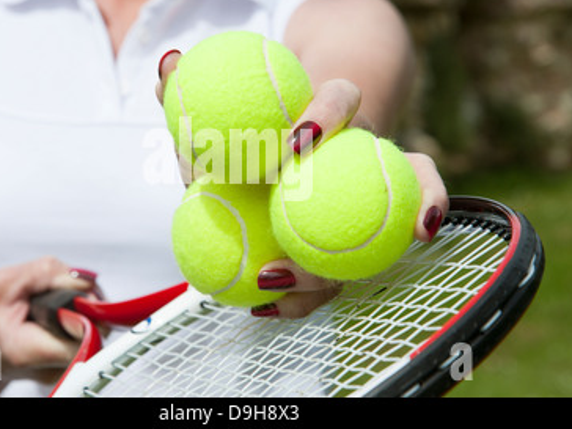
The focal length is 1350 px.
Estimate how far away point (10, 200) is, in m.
0.860
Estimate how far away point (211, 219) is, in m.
0.697
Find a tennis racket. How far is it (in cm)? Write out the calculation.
Location: (341, 333)
Edges: (58, 385), (539, 277)
Size in pixels = sqrt((539 - 58)**2 + (385 - 277)**2) = 493 px
Actual size ~ 26.0 cm
Depth = focal length * actual size / size in pixels = 1350 * 26.0 / 493 = 71.2 cm
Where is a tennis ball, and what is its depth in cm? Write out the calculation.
Location: (346, 206)
Edges: (288, 253), (406, 159)
Size in pixels = sqrt((406 - 288)**2 + (253 - 159)**2) = 151 px
Actual size ~ 7.4 cm
Depth = focal length * actual size / size in pixels = 1350 * 7.4 / 151 = 66.2 cm
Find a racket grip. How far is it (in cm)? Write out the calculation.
Location: (51, 308)
Edges: (36, 322), (73, 289)
Size in pixels = sqrt((73 - 36)**2 + (322 - 289)**2) = 50 px
Actual size ~ 3.0 cm
Depth = focal length * actual size / size in pixels = 1350 * 3.0 / 50 = 81.0 cm
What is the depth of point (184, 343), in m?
0.797
